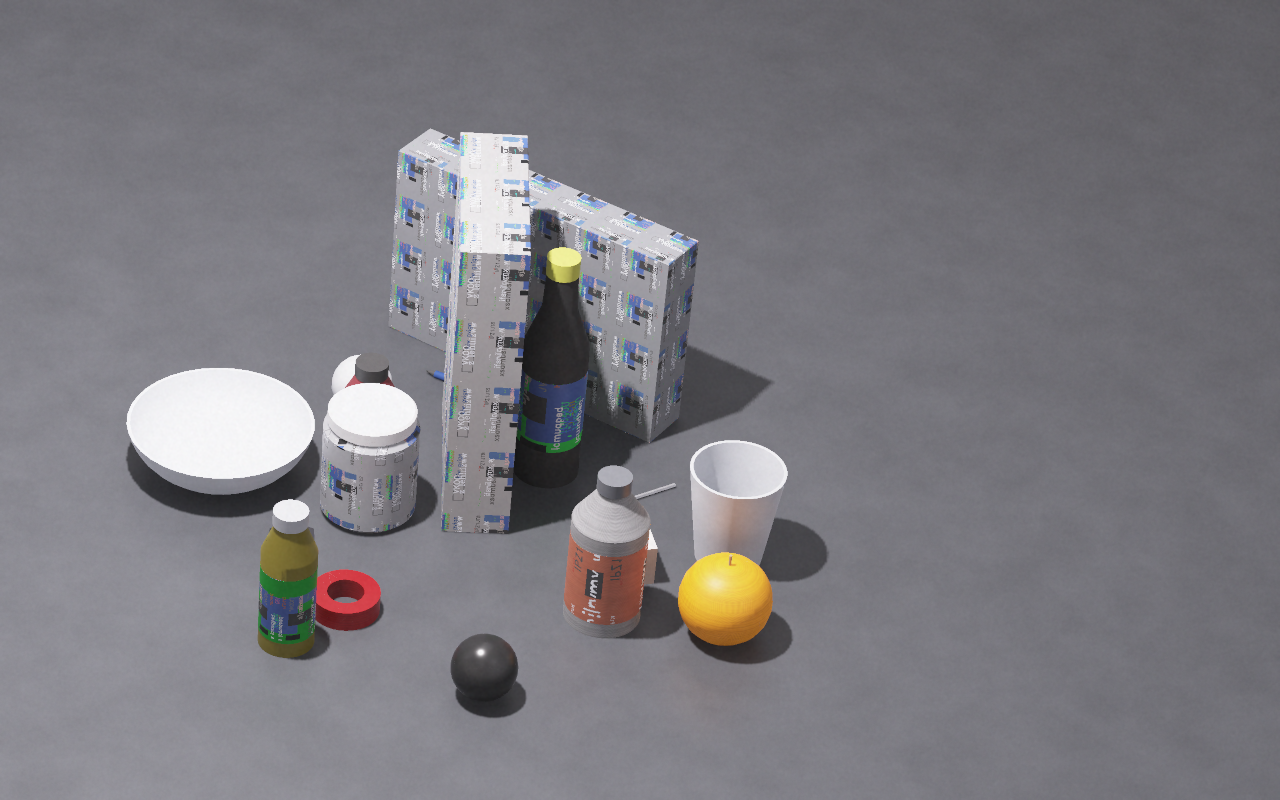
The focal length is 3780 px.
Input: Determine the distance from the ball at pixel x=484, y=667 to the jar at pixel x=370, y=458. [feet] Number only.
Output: 0.8
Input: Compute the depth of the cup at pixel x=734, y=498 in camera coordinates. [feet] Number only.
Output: 10.7
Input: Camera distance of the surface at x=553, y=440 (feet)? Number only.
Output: 11.1
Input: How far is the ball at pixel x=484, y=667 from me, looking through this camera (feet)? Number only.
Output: 10.3
